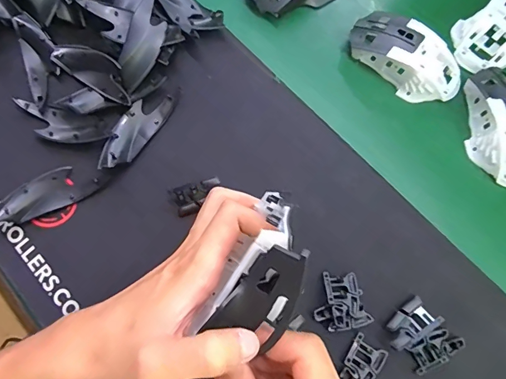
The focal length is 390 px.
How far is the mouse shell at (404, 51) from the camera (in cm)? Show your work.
Edges: (360, 18), (454, 97)
Physical span ≈ 12.0 cm
Span in the image = sqrt((454 - 360)^2 + (97 - 18)^2) = 123 px
Distance from the camera = focal length * physical span / span in the image = 390 * 12.0 / 123 = 38.0 cm
